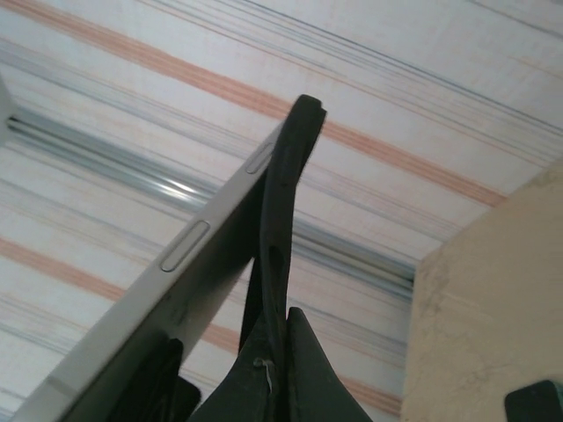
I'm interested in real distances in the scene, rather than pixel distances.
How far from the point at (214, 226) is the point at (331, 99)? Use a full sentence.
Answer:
The Euclidean distance from the point at (331, 99) to the point at (214, 226) measures 17.3 inches.
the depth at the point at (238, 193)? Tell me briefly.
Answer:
The point at (238, 193) is at a depth of 4.2 inches.
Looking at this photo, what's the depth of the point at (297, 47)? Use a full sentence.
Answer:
The distance between the lens and the point at (297, 47) is 17.7 inches.
